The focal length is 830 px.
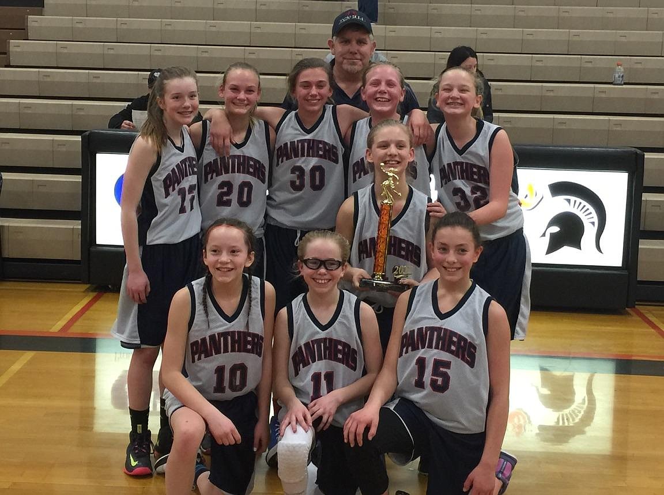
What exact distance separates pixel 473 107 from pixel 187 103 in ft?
3.14

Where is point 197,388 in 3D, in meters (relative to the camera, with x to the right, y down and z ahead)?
(-0.41, 0.43, 2.57)

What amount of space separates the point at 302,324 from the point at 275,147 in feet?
2.50

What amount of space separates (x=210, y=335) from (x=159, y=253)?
0.44m

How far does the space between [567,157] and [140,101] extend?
281cm

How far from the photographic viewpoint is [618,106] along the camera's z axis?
7.27 metres

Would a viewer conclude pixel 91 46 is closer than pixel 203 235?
No

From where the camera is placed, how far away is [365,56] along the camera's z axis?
321 centimetres

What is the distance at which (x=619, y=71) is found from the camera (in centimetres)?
744

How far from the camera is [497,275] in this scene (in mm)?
2828

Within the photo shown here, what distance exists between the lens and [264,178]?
3012 millimetres

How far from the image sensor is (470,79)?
2.72 m

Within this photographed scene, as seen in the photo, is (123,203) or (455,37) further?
(455,37)

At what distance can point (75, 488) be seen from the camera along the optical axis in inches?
107

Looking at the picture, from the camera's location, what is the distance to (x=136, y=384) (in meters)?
2.92

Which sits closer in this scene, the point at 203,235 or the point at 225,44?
the point at 203,235

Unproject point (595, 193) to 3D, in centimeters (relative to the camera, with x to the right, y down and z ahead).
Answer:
(162, -33, 512)

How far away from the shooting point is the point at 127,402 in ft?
11.6

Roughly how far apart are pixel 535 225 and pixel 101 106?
3818 millimetres

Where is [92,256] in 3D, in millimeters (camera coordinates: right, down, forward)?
(-1532, 59, 5336)

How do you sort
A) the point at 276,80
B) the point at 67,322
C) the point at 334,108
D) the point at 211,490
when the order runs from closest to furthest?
the point at 211,490, the point at 334,108, the point at 67,322, the point at 276,80

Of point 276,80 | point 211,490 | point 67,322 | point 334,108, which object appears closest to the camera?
point 211,490

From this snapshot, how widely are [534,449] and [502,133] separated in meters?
1.23
